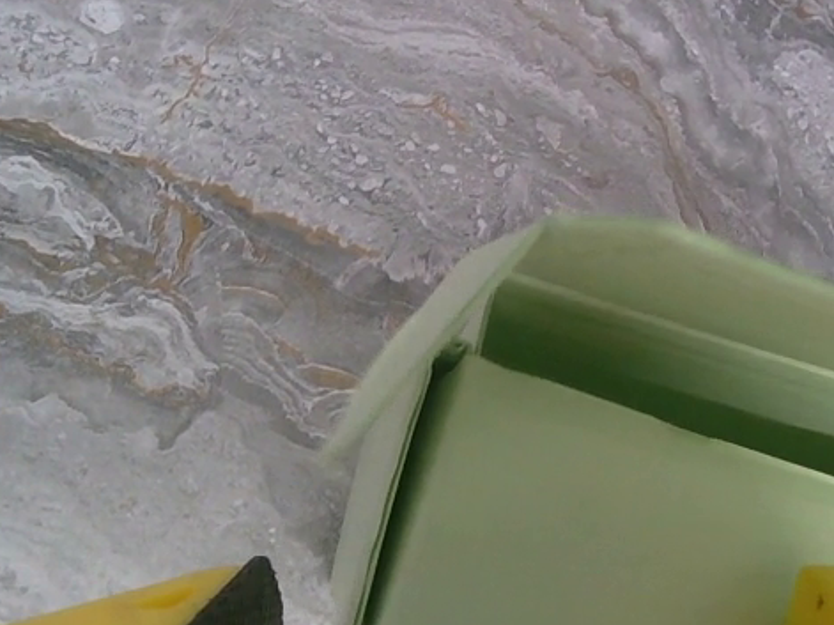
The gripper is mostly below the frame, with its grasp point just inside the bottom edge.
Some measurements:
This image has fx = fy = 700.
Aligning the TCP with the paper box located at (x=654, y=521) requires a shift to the right.
